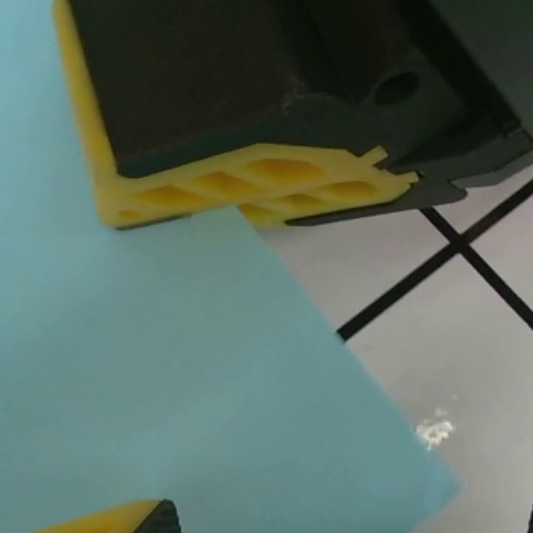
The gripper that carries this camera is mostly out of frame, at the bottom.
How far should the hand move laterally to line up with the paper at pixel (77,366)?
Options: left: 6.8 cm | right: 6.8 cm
left: 6.8 cm
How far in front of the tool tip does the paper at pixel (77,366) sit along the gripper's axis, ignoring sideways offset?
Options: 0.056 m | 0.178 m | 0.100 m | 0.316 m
0.056 m
